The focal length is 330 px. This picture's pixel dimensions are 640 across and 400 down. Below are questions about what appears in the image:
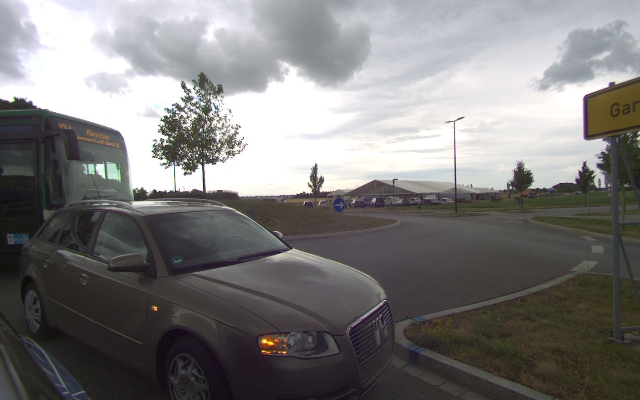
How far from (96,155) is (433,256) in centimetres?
790

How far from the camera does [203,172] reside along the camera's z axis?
69.0ft

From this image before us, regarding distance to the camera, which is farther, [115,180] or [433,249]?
[433,249]

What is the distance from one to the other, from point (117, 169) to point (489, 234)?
1231 cm

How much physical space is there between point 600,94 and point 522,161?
45676 mm

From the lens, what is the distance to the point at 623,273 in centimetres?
608

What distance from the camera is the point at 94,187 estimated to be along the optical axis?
822 centimetres

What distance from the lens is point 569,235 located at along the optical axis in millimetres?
11941

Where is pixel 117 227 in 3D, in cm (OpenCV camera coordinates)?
(-190, 27, 319)

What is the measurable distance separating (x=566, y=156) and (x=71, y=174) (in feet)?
30.5

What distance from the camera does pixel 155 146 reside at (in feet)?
64.6

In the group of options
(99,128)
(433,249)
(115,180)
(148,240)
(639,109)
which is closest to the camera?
(639,109)

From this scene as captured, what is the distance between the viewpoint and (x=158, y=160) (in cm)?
2025

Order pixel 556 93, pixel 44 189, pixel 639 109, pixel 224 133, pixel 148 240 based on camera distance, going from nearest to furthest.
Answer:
pixel 639 109
pixel 556 93
pixel 148 240
pixel 44 189
pixel 224 133

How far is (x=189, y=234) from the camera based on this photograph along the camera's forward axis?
3.88 m

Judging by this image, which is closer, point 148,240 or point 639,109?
point 639,109

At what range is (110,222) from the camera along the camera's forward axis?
123 inches

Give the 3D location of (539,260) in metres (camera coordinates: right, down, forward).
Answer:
(4.84, 1.30, 7.17)

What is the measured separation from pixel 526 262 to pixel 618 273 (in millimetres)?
1460

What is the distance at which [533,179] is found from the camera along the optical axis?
4122cm

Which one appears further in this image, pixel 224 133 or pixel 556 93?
pixel 224 133

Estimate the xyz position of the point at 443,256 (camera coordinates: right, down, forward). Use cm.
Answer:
(300, 132, 779)

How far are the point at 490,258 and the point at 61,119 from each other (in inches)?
366
